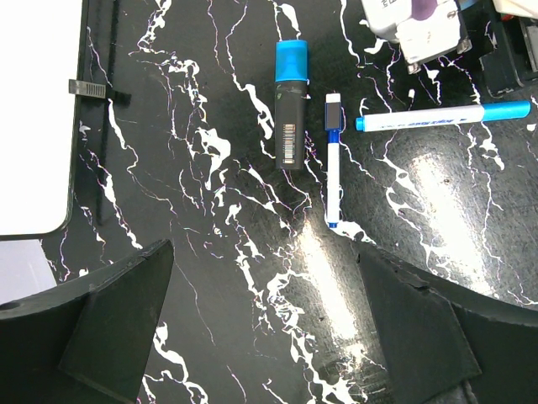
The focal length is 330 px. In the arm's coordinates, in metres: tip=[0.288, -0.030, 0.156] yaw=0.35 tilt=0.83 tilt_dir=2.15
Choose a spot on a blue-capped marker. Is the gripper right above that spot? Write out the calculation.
Blue-capped marker: at (292, 52)
Where the gripper would land: (307, 216)
Error right in the picture ≈ -0.012 m
Error up in the picture ≈ 0.136 m
Picture right, in the arm's axes = (cos(yaw), sin(yaw)) = (cos(0.35), sin(0.35)) = (0.939, 0.343)
Picture up, in the arm's axes = (-sin(yaw), cos(yaw)) = (-0.343, 0.939)
Move = error right × picture right + error up × picture up = -0.012 × (0.939, 0.343) + 0.136 × (-0.343, 0.939) = (-0.058, 0.124) m
Goal = tip + move = (0.288, -0.030) + (-0.058, 0.124) = (0.230, 0.094) m
Distance to move = √((-0.058)² + 0.124²) = 0.137 m
Lined up (within 0.02 m)? 0.137 ≥ 0.02, so no
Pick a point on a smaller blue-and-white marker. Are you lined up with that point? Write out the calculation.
Smaller blue-and-white marker: at (333, 109)
Where the gripper would land: (307, 216)
Error right in the picture ≈ 0.022 m
Error up in the picture ≈ 0.089 m
Picture right, in the arm's axes = (cos(yaw), sin(yaw)) = (cos(0.35), sin(0.35)) = (0.939, 0.343)
Picture up, in the arm's axes = (-sin(yaw), cos(yaw)) = (-0.343, 0.939)
Move = error right × picture right + error up × picture up = 0.022 × (0.939, 0.343) + 0.089 × (-0.343, 0.939) = (-0.010, 0.091) m
Goal = tip + move = (0.288, -0.030) + (-0.010, 0.091) = (0.278, 0.061) m
Distance to move = √((-0.010)² + 0.091²) = 0.092 m
Lined up (within 0.02 m)? 0.092 ≥ 0.02, so no
